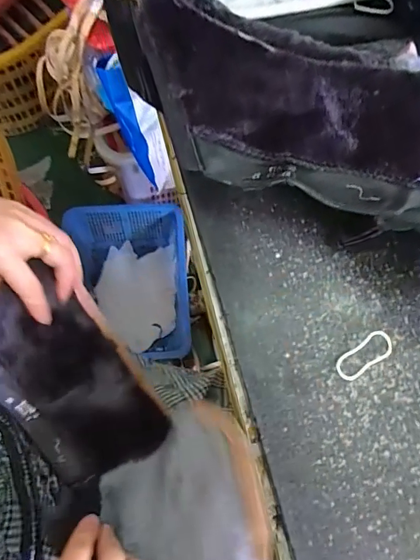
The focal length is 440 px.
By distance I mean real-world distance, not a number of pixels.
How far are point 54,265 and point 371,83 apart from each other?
285 millimetres

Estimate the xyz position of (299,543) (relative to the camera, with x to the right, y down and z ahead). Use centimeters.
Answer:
(6.2, 18.4, 28.7)

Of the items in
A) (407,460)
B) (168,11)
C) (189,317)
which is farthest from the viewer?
(189,317)

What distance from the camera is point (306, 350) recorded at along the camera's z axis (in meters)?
0.339

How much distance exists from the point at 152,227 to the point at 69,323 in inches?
32.77

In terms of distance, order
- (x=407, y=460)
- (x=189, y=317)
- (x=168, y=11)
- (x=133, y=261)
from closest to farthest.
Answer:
1. (x=407, y=460)
2. (x=168, y=11)
3. (x=189, y=317)
4. (x=133, y=261)

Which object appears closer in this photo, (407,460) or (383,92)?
(407,460)

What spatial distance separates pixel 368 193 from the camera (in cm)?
34.2

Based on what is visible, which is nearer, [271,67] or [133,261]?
[271,67]

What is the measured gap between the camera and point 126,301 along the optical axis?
46.22 inches

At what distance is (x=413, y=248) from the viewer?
37.5 cm

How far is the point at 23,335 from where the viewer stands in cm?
38.9

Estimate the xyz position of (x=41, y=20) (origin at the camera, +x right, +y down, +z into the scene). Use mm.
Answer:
(-432, -657, 1199)

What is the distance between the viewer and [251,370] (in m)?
0.329

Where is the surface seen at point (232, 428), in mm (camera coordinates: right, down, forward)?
(17, 113, 324)

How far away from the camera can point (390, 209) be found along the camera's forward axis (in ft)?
1.074

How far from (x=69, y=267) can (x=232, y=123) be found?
0.570 ft

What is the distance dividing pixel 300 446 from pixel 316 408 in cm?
3.1

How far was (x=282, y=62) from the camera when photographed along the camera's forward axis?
0.364 meters

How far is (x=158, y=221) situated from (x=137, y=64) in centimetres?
81.0

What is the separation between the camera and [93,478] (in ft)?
1.327

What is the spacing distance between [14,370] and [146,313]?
2.499 ft

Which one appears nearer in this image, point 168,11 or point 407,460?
point 407,460
